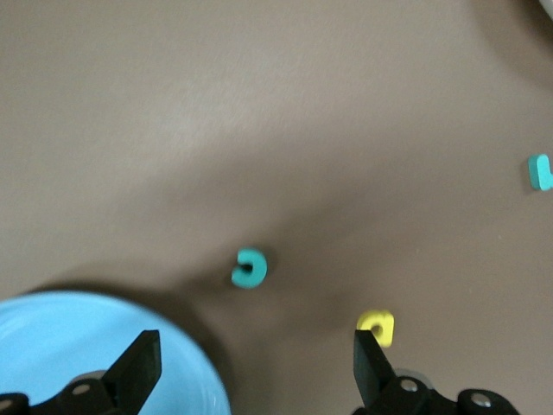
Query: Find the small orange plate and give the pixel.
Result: small orange plate not visible
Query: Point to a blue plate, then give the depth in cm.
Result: 77,346, 22.1 cm
